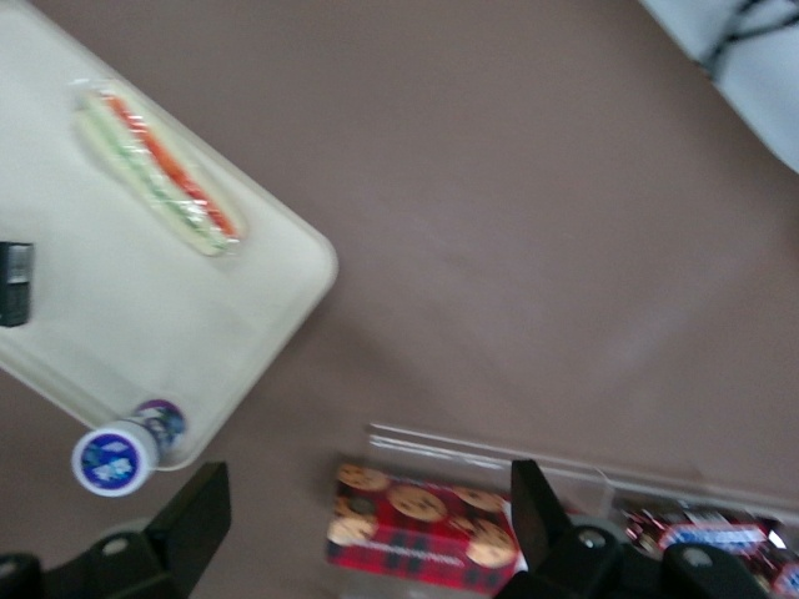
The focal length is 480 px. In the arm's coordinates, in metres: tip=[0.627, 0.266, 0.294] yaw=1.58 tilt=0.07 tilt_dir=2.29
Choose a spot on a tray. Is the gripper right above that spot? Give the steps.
Tray: pixel (140, 317)
Where the gripper would land: (378, 332)
Error right in the image ≈ -0.217 m
Error up in the image ≈ 0.020 m
Image right, in the arm's axes = (cos(yaw), sin(yaw)) = (cos(1.58), sin(1.58)) = (-0.009, 1.000)
Image up, in the arm's axes = (-sin(yaw), cos(yaw)) = (-1.000, -0.009)
Move = error right × image right + error up × image up = -0.217 × (-0.009, 1.000) + 0.020 × (-1.000, -0.009) = (-0.018, -0.217) m
Goal = tip + move = (0.627, 0.266) + (-0.018, -0.217) = (0.609, 0.049) m
Length of the move = √((-0.018)² + (-0.217)²) = 0.218 m
Lined up (within 0.02 m)? 0.218 ≥ 0.02, so no
